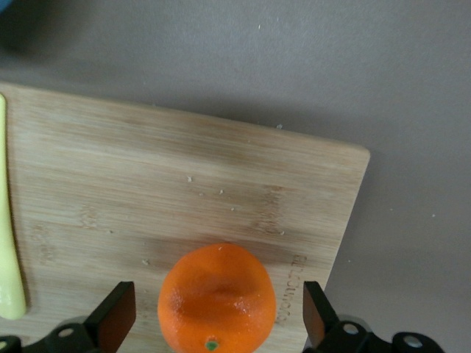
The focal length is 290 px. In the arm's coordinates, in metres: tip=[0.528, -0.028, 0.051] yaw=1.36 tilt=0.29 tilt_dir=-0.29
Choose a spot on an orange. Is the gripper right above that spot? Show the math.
Orange: at (216, 307)
Where the gripper would land: (220, 284)
Offset right in the picture ≈ -0.002 m
Offset up in the picture ≈ -0.009 m
Picture right, in the arm's axes = (cos(yaw), sin(yaw)) = (cos(1.36), sin(1.36)) = (0.209, 0.978)
Picture up, in the arm's axes = (-sin(yaw), cos(yaw)) = (-0.978, 0.209)
Move = offset right × picture right + offset up × picture up = -0.002 × (0.209, 0.978) + (-0.009) × (-0.978, 0.209) = (0.008, -0.004) m
New position = tip + move = (0.528, -0.028) + (0.008, -0.004) = (0.536, -0.032) m
Length of the move = √(0.008² + (-0.004)²) = 0.009 m
Lined up (within 0.02 m)? 0.009 < 0.02, so yes
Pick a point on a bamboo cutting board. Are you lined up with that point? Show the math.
Bamboo cutting board: at (123, 187)
Where the gripper would land: (220, 284)
Offset right in the picture ≈ -0.068 m
Offset up in the picture ≈ 0.044 m
Picture right, in the arm's axes = (cos(yaw), sin(yaw)) = (cos(1.36), sin(1.36)) = (0.209, 0.978)
Picture up, in the arm's axes = (-sin(yaw), cos(yaw)) = (-0.978, 0.209)
Move = offset right × picture right + offset up × picture up = -0.068 × (0.209, 0.978) + 0.044 × (-0.978, 0.209) = (-0.057, -0.057) m
New position = tip + move = (0.528, -0.028) + (-0.057, -0.057) = (0.471, -0.085) m
Length of the move = √((-0.057)² + (-0.057)²) = 0.081 m
Lined up (within 0.02 m)? 0.081 ≥ 0.02, so no
